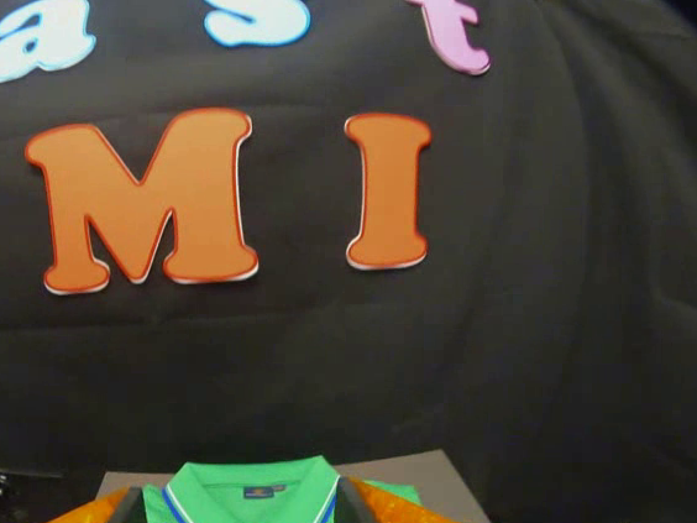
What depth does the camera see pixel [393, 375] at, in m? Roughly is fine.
about 0.88m
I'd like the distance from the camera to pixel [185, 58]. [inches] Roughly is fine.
about 24in
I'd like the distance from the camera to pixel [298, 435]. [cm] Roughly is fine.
about 83cm
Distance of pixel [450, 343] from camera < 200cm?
yes
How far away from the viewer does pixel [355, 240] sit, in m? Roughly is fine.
about 0.79m
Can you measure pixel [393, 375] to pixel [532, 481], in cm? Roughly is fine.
about 96cm
